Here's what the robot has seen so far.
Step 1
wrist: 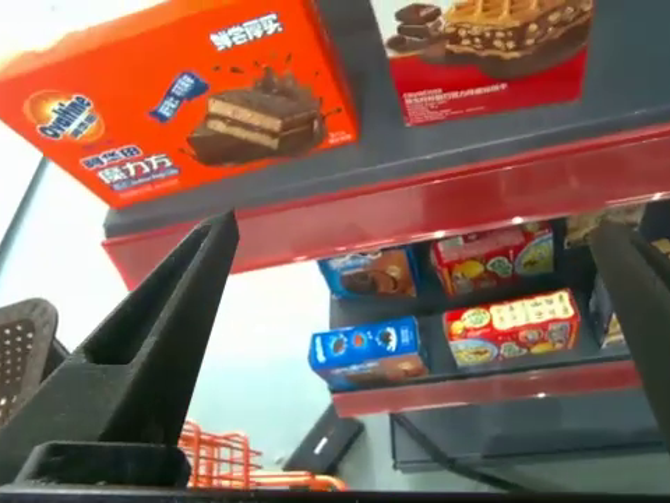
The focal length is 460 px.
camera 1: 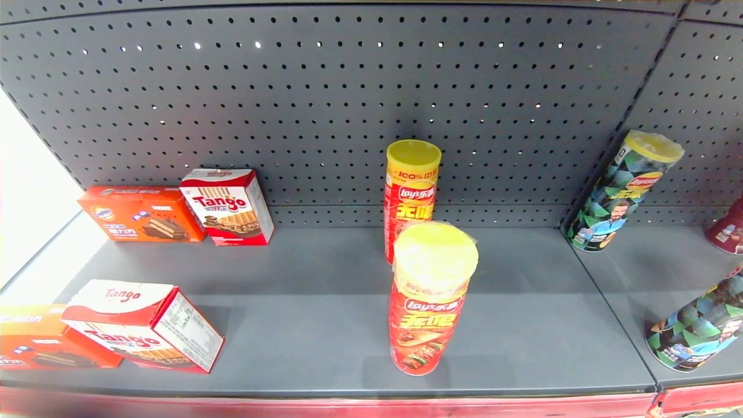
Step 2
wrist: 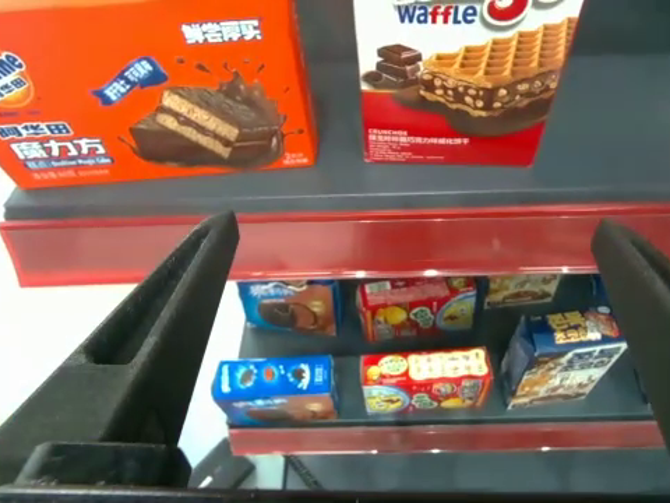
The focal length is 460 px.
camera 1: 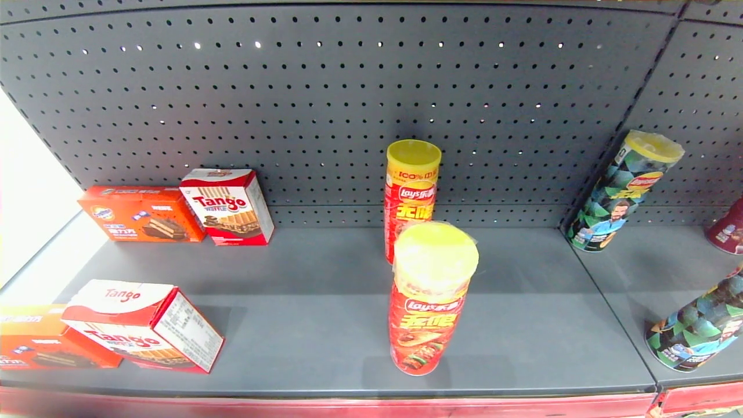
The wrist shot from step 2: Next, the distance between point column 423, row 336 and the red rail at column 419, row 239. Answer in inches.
15.0 inches
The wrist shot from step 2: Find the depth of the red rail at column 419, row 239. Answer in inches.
9.9 inches
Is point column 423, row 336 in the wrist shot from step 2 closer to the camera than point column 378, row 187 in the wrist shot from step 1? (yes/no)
no
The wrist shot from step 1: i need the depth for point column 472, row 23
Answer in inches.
8.0 inches
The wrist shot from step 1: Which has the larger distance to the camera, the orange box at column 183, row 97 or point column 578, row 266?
point column 578, row 266
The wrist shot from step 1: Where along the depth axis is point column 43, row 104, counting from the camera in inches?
9.2 inches
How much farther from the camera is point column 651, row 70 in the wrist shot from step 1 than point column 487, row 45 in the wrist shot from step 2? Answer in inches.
1.3 inches
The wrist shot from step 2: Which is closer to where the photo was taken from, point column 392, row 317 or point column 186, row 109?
point column 186, row 109
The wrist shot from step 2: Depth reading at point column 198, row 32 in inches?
7.9 inches
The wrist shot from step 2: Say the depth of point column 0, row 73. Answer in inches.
8.4 inches
